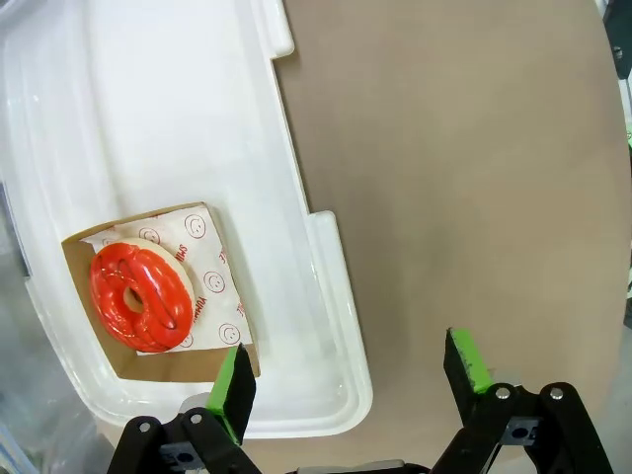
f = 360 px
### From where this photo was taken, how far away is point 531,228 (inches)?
Its depth is about 8.1 in.

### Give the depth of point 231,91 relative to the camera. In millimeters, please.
198 mm.

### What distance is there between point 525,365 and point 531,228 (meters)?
It comes to 0.114 m.

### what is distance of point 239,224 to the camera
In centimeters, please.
21.8 cm from the camera.

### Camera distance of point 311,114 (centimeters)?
About 19.2 cm.

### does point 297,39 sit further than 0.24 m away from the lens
no

